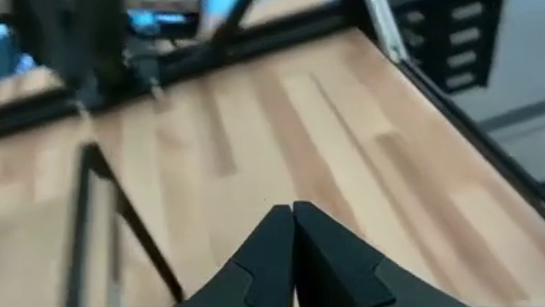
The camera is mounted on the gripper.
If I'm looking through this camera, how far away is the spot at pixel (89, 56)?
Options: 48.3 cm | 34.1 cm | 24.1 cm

24.1 cm

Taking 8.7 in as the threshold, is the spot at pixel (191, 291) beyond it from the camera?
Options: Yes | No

Yes

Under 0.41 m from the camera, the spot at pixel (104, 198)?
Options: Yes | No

Yes

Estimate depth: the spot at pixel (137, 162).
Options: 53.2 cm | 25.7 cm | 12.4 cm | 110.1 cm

53.2 cm

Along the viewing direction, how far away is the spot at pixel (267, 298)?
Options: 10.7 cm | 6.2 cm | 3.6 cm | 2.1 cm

6.2 cm

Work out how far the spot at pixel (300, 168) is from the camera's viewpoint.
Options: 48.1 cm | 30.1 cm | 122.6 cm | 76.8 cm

48.1 cm

